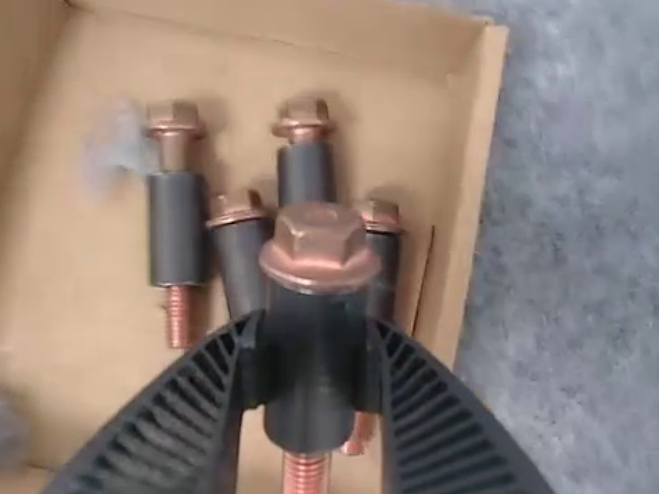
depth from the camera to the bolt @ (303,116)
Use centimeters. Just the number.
22.1
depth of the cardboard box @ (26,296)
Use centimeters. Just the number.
23.0
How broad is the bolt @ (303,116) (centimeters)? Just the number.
1.9
